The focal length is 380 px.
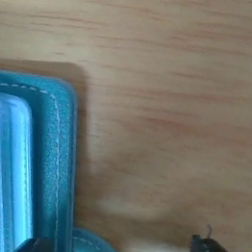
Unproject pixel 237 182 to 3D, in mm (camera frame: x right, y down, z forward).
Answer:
(27, 13, 91)

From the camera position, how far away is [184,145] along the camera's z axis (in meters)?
0.09

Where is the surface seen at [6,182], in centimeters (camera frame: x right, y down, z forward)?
(-2.8, 1.3, 8.6)

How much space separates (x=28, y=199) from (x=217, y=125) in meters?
0.05

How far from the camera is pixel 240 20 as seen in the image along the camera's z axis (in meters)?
0.08

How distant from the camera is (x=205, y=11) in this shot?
80 millimetres

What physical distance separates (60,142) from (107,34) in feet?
0.09

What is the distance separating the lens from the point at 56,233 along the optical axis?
9.6 centimetres

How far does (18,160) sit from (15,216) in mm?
15

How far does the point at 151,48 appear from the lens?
8.4cm

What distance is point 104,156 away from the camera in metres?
0.10

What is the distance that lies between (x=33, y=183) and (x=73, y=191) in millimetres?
10

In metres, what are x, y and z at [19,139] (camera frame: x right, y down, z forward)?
(-0.024, 0.003, 0.086)

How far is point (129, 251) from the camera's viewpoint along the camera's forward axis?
0.10 metres

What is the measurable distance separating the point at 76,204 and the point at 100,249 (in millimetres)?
13

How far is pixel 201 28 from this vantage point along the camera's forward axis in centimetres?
8.1

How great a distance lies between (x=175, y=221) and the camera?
9.7cm
